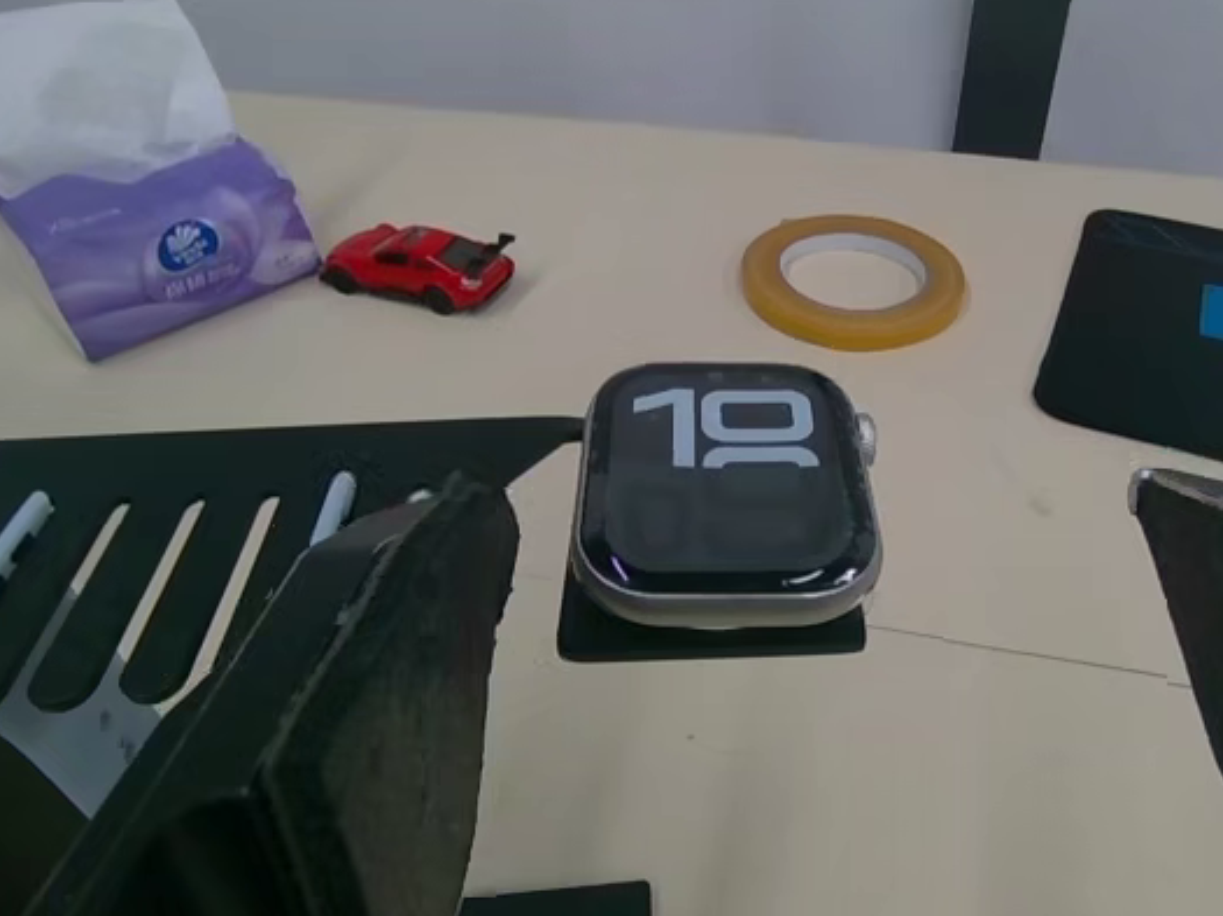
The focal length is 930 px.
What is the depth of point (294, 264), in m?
0.478
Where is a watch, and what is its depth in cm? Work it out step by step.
Location: (723, 506)
Edge pixels: (578, 496), (870, 496)
Span in the image = 870 - 578 = 292 px
Real span: about 3.3 cm
Distance = focal length * real span / span in the image = 930 * 3.3 / 292 = 10.5 cm
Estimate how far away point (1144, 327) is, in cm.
44.9
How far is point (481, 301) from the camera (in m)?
0.465
